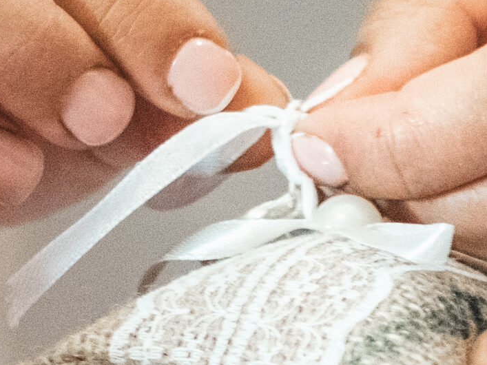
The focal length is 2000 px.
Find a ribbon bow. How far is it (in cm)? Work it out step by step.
Pixel: (225, 235)
Endpoints: (17, 270), (448, 227)
Apparent size = √((448 - 17)² + (270 - 227)²) = 433 px
Actual size ≈ 7.8 cm
Depth = focal length × actual size / apparent size = 2000 × 7.8 / 433 = 36.0 cm
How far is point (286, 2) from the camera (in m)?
0.515
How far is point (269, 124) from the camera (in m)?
0.359
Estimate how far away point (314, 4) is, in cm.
51.8
